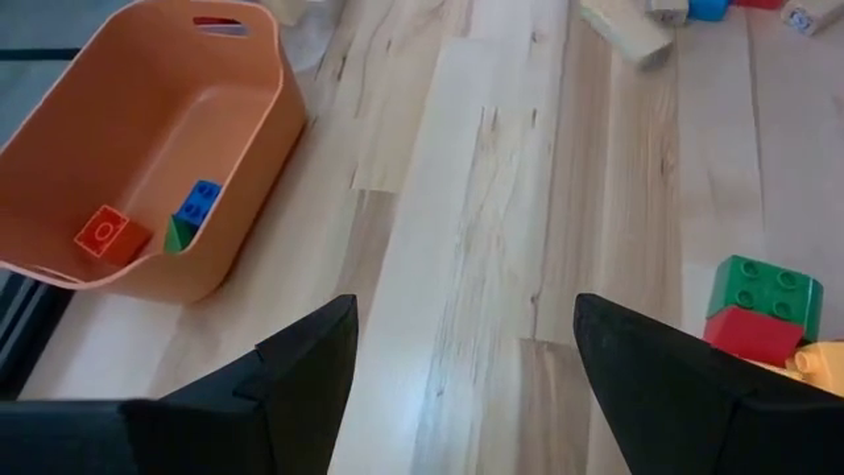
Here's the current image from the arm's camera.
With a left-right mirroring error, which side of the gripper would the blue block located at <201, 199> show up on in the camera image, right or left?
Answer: right
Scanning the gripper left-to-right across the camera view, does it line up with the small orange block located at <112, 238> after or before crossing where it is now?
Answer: before
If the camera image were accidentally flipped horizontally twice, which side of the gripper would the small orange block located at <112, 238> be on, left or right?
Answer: left
